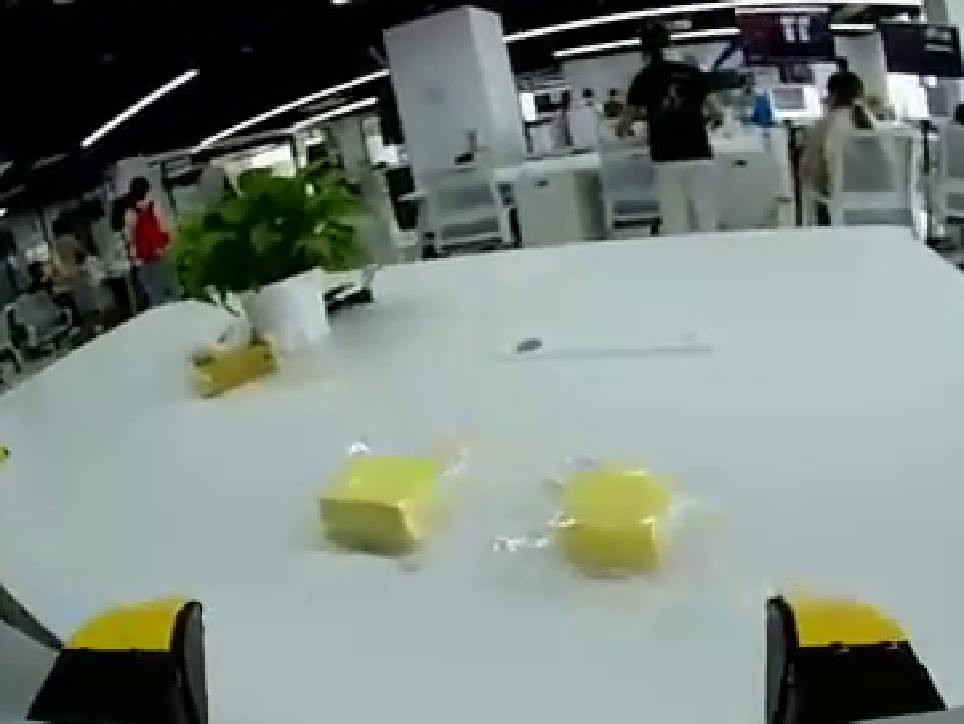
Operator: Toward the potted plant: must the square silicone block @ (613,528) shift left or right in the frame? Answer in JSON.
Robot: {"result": "left"}
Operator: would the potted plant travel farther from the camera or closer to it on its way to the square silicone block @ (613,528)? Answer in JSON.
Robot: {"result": "closer"}
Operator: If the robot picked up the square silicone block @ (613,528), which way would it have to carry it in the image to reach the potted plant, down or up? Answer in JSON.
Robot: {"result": "up"}
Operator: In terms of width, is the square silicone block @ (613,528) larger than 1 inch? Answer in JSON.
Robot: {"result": true}
